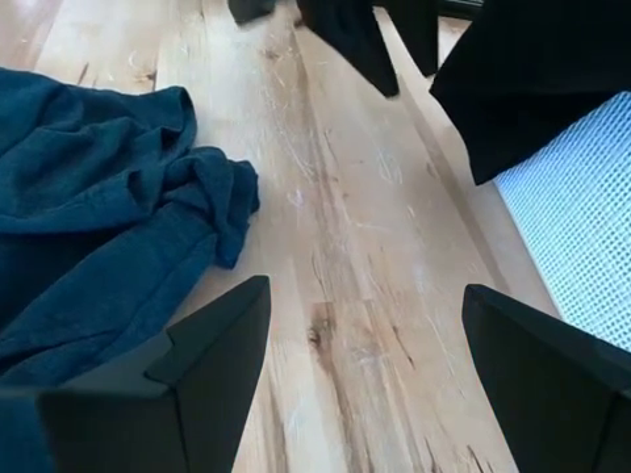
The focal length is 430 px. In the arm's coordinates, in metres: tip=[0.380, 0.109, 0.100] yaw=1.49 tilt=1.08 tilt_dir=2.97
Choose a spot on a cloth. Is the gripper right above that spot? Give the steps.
Cloth: pixel (75, 214)
Where the gripper would land: (306, 441)
Gap right in the picture ≈ -0.116 m
Gap up in the picture ≈ 0.076 m
Picture right, in the arm's axes = (cos(yaw), sin(yaw)) = (cos(1.49), sin(1.49)) = (0.081, 0.997)
Picture up, in the arm's axes = (-sin(yaw), cos(yaw)) = (-0.997, 0.081)
Move = gap right × picture right + gap up × picture up = -0.116 × (0.081, 0.997) + 0.076 × (-0.997, 0.081) = (-0.085, -0.109) m
Goal = tip + move = (0.380, 0.109) + (-0.085, -0.109) = (0.295, 0.000) m
Length of the move = √((-0.085)² + (-0.109)²) = 0.138 m
Lined up (within 0.02 m)? 0.138 ≥ 0.02, so no
